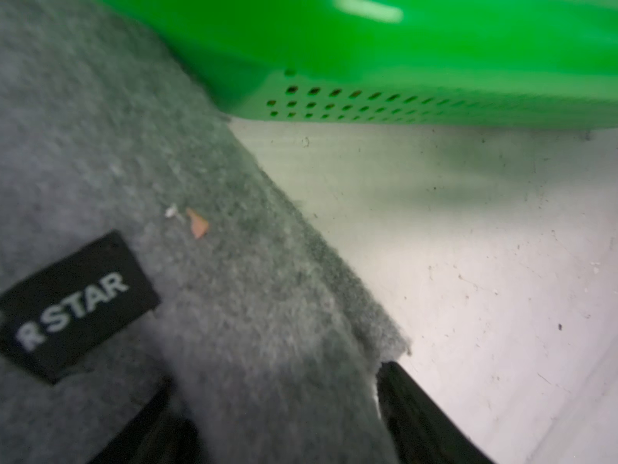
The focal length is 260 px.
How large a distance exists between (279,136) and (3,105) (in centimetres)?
8.8

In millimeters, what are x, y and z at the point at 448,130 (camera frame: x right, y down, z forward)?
(83, -57, 158)

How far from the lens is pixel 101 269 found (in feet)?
0.222

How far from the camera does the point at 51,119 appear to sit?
0.063 meters

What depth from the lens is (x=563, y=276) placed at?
0.180 metres

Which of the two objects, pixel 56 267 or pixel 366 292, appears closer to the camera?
pixel 56 267

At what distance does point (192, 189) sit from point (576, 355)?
0.246m

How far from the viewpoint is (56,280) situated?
64 millimetres

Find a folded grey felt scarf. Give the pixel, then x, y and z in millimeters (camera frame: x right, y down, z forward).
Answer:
(130, 160), at (-50, -19, 70)

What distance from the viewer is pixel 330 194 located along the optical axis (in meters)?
0.128

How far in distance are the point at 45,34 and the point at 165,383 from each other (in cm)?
9.4

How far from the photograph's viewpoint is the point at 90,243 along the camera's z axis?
0.067 metres

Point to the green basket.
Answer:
[411,48]

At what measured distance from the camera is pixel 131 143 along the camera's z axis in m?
0.070

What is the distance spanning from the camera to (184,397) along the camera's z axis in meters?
0.075

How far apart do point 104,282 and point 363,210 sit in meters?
0.109

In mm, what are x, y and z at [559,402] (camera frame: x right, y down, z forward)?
(154, 98, 168)

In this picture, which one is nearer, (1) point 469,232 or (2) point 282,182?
(2) point 282,182

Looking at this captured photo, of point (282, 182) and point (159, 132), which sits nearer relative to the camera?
point (159, 132)
